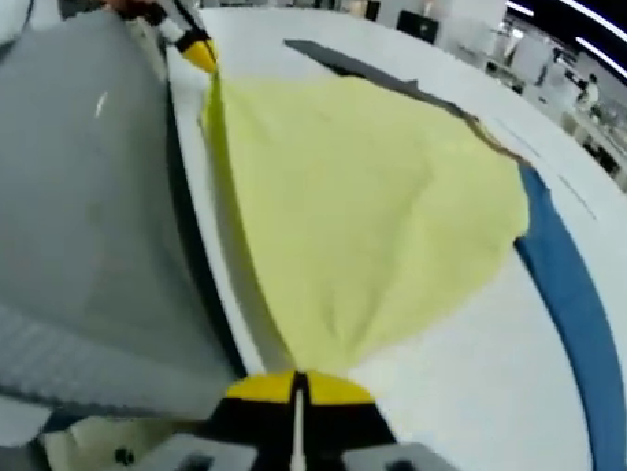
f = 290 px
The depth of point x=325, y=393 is 3.4 in.
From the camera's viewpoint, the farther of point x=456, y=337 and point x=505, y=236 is point x=505, y=236.
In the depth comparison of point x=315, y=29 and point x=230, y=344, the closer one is point x=230, y=344.
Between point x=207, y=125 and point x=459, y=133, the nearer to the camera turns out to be point x=207, y=125.
